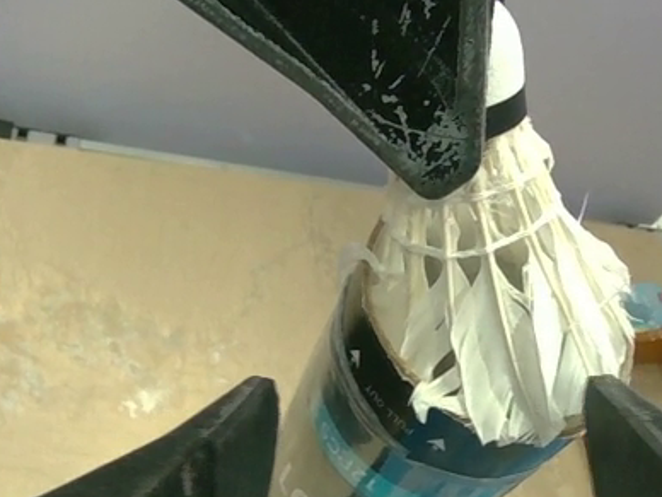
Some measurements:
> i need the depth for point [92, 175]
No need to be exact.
66 cm
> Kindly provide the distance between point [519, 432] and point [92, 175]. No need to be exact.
57 cm
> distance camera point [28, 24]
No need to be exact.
63 cm
